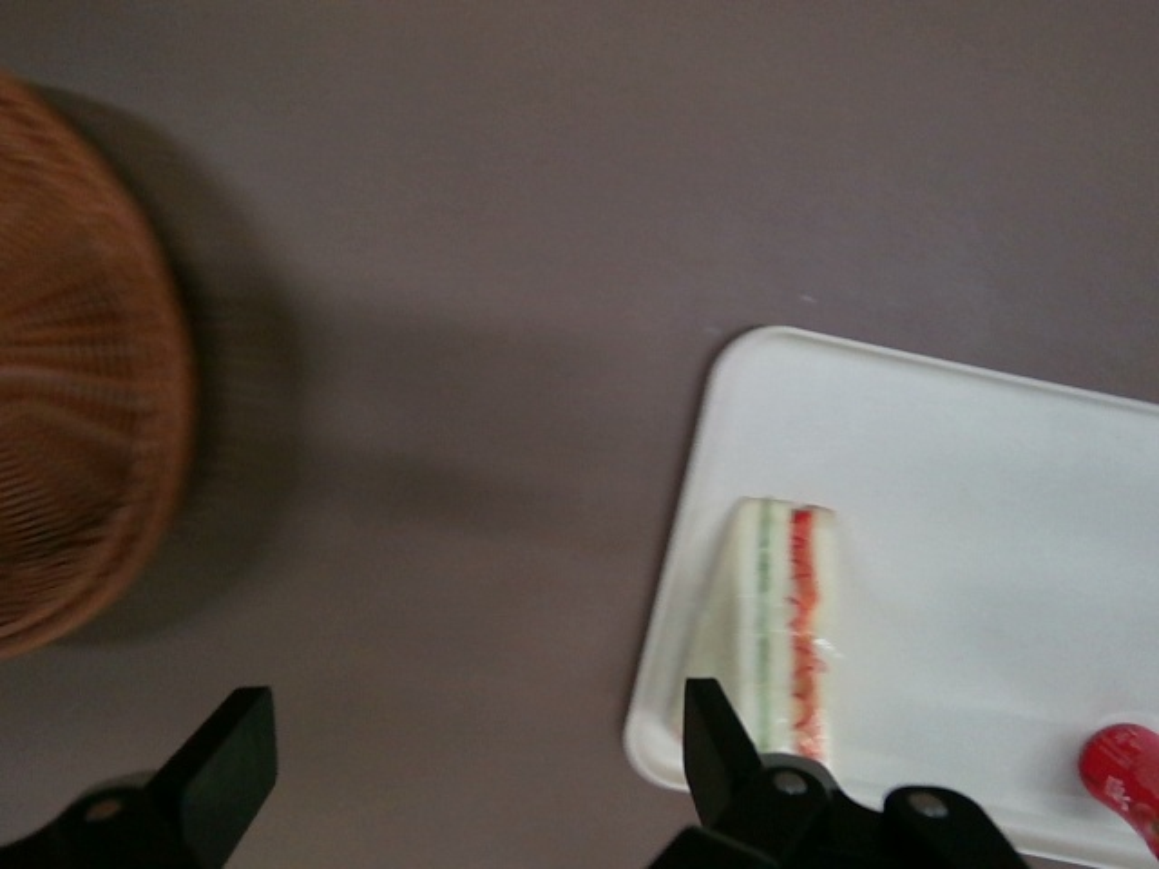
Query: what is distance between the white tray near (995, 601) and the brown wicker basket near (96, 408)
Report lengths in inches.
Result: 19.1 inches
